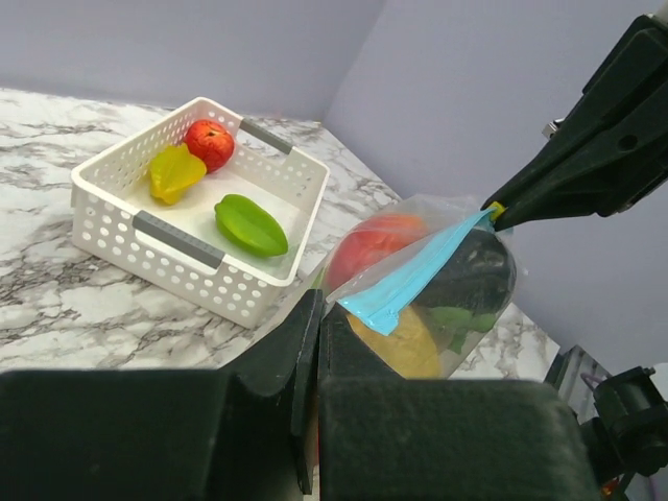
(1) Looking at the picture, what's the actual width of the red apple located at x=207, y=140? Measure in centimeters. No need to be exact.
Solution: 6 centimetres
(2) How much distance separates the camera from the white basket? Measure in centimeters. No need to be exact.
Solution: 35 centimetres
